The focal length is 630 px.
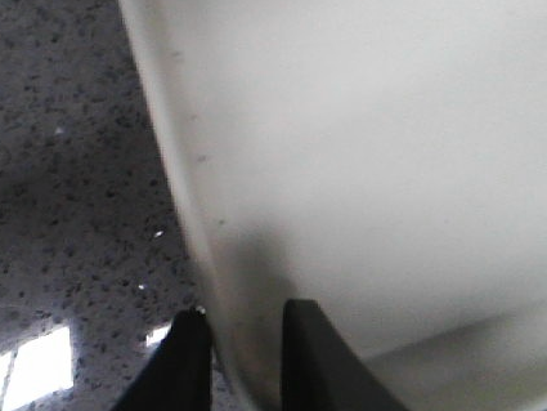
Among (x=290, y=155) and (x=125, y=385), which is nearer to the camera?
(x=290, y=155)

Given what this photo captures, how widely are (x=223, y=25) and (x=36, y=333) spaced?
11.2cm

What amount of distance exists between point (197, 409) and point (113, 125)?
0.376 ft

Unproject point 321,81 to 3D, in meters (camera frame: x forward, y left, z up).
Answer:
(0.133, -0.010, 0.026)

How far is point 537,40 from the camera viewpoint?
0.143 meters

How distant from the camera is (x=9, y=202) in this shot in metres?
0.181

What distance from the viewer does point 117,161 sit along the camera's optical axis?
185 mm

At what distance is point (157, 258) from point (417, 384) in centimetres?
8.9

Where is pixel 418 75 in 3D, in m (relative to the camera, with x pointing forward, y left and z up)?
(0.137, -0.031, 0.028)

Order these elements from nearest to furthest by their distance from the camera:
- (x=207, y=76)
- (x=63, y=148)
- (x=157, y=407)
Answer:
(x=157, y=407) < (x=207, y=76) < (x=63, y=148)

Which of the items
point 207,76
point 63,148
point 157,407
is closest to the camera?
point 157,407

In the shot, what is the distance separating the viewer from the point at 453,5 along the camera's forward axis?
139 mm

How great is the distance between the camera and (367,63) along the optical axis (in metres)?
0.135

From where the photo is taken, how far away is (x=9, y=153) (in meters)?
0.180

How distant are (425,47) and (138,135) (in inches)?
3.45

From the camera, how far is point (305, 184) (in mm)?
131

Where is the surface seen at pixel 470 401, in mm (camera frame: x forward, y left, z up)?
(132, -39, -39)

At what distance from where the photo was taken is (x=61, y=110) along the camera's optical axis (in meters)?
0.181

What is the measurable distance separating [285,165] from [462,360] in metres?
0.055

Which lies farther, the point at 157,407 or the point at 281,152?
the point at 281,152

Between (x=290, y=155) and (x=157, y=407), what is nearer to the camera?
(x=157, y=407)

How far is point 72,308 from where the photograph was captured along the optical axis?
18.8 centimetres

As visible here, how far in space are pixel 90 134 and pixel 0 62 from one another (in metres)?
0.032
